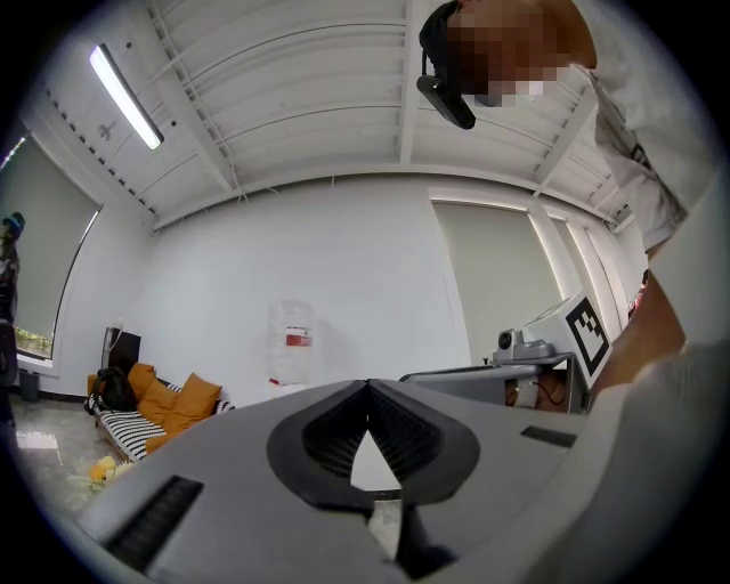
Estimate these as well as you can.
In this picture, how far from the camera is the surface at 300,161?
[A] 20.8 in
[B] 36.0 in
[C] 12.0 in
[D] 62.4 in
D
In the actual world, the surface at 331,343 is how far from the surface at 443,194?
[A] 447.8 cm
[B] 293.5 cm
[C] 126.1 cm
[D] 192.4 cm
D
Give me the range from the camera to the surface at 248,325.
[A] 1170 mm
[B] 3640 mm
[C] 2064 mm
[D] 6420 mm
A
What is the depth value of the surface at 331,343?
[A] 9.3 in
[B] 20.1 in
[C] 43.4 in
C
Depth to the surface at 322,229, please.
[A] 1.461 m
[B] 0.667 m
A
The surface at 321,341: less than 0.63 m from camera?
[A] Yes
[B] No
B
